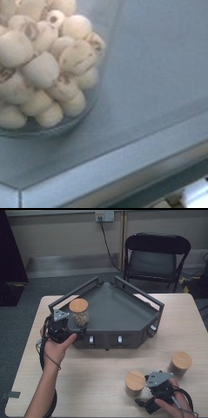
- What's the depth to the seed jar near (x=22, y=43), in cm?
- The camera is 10.6 cm from the seed jar near (x=22, y=43).
- The point at (x=110, y=205) further away than the point at (x=162, y=4)? (Y/N)
- N.
- Would you say the point at (x=198, y=82) is behind the point at (x=7, y=9), depth-wise, from the camera's view? (Y/N)
- Y.
- Tell me the distance from the viewpoint to the point at (x=91, y=94). (Unit: cm)
- 13.9 cm, roughly.
- How far is the point at (x=91, y=94) from the seed jar near (x=22, y=43), in cm?
- It comes to 4.1 cm.
- How far are the point at (x=198, y=82) and the point at (x=162, y=4) from each other, in cm?
- 5.1 cm or so.
- depth from camera for the point at (x=46, y=86)
(Unit: cm)
- Maybe 11.7 cm.
- Give me the depth of the point at (x=190, y=128). (Unit: cm)
- That's 12.4 cm.
